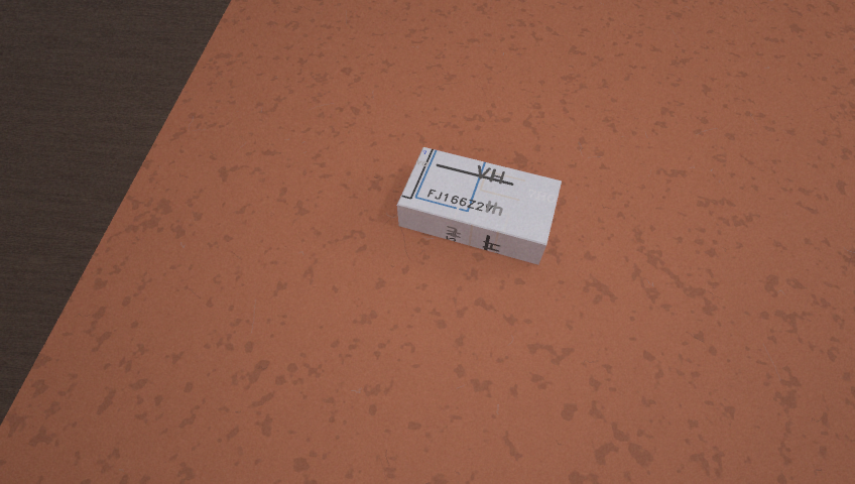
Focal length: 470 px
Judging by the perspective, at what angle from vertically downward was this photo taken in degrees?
32 deg
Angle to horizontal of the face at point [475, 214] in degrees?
0 deg
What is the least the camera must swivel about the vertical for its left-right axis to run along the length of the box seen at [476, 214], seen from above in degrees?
18 deg
